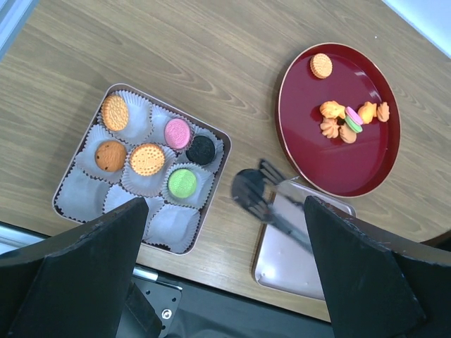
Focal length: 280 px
(1) How wide is the smooth orange cookie @ (148, 156), for grasping purposes? Measure in millimetres.
Solution: 47 mm
(2) Does the tan biscuit @ (111, 151) have a width larger than 70 mm? Return a boolean.
Solution: false
(3) Next, the distance between the smooth orange cookie @ (148, 156) and the tan biscuit @ (111, 151). Measure in millimetres.
Solution: 51 mm
(4) how far apart the metal tray @ (221, 135) and the red plate @ (345, 170)
Measure in millimetres.
Solution: 282 mm
